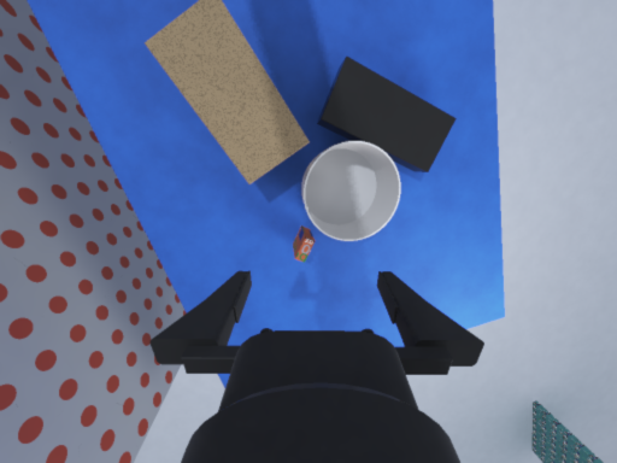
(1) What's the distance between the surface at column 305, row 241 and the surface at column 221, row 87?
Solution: 18.1cm
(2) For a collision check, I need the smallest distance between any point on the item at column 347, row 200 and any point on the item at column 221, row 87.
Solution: 1.8cm
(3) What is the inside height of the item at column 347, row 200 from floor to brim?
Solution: 6.2cm
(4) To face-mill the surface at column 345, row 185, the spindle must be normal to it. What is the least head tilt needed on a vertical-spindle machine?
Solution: 0°
